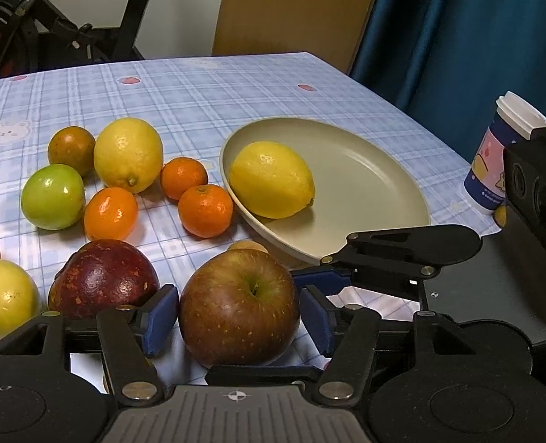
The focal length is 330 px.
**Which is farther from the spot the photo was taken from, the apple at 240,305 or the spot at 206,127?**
spot at 206,127

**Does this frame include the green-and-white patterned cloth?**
No

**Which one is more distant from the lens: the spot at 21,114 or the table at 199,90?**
table at 199,90

